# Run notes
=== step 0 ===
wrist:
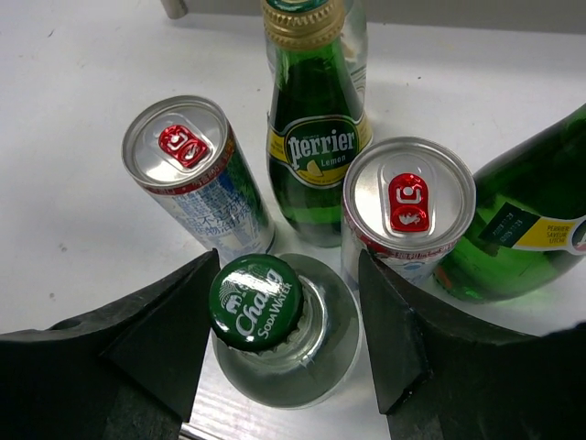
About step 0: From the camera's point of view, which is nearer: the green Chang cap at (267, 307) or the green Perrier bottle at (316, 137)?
Of the green Chang cap at (267, 307) and the green Perrier bottle at (316, 137), nearest the camera position is the green Chang cap.

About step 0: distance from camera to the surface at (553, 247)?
The estimated depth of the surface at (553, 247) from the camera is 15.0 centimeters.

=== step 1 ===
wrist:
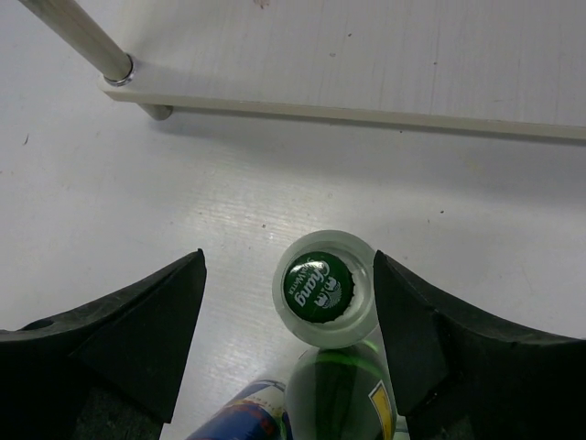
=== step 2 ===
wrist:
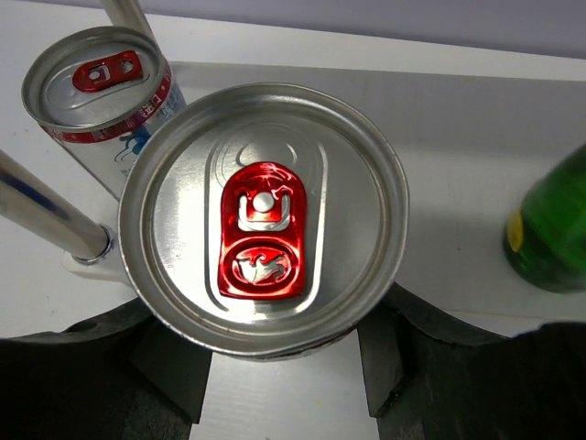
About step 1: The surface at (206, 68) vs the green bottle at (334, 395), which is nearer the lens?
For the surface at (206, 68) versus the green bottle at (334, 395), closer to the camera is the green bottle at (334, 395).

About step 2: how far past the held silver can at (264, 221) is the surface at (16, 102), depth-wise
Seen from the camera, the surface at (16, 102) lies further off than the held silver can at (264, 221) by about 30.7 centimeters.

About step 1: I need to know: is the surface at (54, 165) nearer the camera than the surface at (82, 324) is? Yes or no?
No.

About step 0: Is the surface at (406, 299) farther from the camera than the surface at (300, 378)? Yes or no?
No.

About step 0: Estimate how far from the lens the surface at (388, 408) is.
The camera depth at the surface at (388, 408) is 9.5 centimeters.

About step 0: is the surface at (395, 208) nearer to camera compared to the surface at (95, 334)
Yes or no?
No.

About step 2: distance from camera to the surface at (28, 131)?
From the lens, the surface at (28, 131) is about 36.6 centimeters away.

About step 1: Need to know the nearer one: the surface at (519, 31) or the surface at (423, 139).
Depth-wise, of the surface at (519, 31) and the surface at (423, 139), the nearer is the surface at (519, 31).

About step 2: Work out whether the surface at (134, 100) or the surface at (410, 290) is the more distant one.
Of the surface at (134, 100) and the surface at (410, 290), the one sitting further away is the surface at (410, 290).

